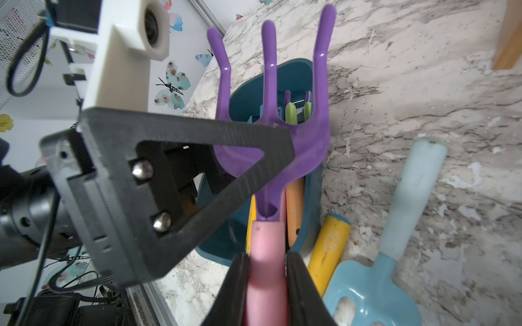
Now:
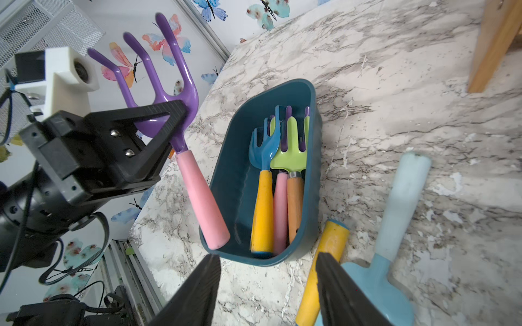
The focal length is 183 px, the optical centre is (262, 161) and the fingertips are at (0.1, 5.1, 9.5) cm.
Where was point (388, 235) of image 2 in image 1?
[395, 233]
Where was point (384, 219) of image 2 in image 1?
[390, 214]
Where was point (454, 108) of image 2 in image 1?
[476, 88]
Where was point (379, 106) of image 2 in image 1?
[387, 86]
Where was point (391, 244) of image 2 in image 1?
[398, 242]
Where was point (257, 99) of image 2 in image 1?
[254, 81]
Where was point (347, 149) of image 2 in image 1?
[351, 136]
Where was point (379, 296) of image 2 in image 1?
[382, 298]
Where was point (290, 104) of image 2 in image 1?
[289, 88]
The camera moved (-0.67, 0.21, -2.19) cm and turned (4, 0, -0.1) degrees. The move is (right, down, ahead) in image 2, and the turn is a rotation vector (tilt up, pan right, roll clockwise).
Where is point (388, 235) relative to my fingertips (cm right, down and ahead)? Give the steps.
Same point in image 1: (395, 233)
Lens distortion: small
Corrected for the turn = (395, 233) rotated by (-4, 0, 0.1) degrees = (399, 248)
Shift in y = 248 - 235 = 13 px
Pixels from centre = 248 - 161 = 87 px
Depth = (focal length * move down - pixels from centre * move ahead) / shift = (183 * 0.21 - 87 * (-2.19)) / 13 = (38.43 - (-190.53)) / 13 = 228.96 / 13 = 17.6 cm
Right of the camera ≈ 12.2 cm
Down from the camera ≈ 6.6 cm
Offset = (right, down, depth) - fingertips = (12.2, 6.6, 17.6) - (0.1, 5.1, 9.5) = (12.1, 1.5, 8.1) cm
If I closed now, would that point be between the fingertips? no
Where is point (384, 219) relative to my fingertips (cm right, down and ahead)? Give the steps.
Same point in image 1: (390, 214)
Lens distortion: small
Corrected for the turn = (390, 214) rotated by (-4, 0, 0.1) degrees = (393, 228)
Shift in x = 393 - 384 = 9 px, too small to triangulate
Depth ≈ 17.7 cm
Right of the camera ≈ 11.8 cm
Down from the camera ≈ 5.2 cm
Offset = (right, down, depth) - fingertips = (11.8, 5.2, 17.7) - (0.1, 5.1, 9.5) = (11.7, 0.1, 8.2) cm
If I closed now, would that point be between the fingertips? no
